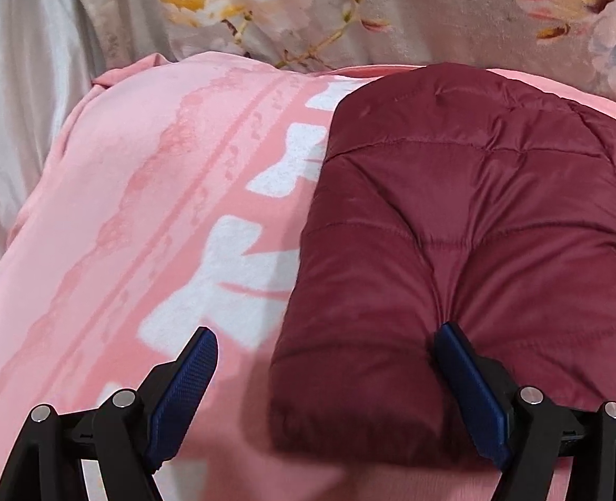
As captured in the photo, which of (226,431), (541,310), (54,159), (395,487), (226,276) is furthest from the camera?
(54,159)

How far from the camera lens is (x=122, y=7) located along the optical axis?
36.4 cm

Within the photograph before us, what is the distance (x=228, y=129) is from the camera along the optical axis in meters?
0.331

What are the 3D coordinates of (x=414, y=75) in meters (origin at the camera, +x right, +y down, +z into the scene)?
(0.081, -0.136, 0.218)

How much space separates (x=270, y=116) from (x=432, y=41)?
0.854 feet

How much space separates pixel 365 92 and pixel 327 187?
0.116 metres

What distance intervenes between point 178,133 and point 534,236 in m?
0.337

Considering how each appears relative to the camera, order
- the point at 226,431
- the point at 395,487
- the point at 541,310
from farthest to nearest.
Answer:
1. the point at 226,431
2. the point at 395,487
3. the point at 541,310

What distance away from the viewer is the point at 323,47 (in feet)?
1.424

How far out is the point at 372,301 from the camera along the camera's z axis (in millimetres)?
112

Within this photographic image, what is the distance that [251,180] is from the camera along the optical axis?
29.0cm

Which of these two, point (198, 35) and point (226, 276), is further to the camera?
point (198, 35)

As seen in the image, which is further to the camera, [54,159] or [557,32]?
[54,159]

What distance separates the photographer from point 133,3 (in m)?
0.384

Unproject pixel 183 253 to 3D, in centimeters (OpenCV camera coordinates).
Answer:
(-9.6, 0.2, 23.9)

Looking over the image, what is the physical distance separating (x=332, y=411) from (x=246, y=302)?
115 mm

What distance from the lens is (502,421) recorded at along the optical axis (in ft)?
0.200

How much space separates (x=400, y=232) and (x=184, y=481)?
0.158 m

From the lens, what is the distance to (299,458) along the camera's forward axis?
130 mm

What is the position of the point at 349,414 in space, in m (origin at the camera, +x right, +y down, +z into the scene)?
(0.013, 0.052, 0.093)

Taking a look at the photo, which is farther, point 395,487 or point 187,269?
point 187,269

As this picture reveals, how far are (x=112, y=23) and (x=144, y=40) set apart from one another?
9.4 centimetres

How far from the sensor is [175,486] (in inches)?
4.81
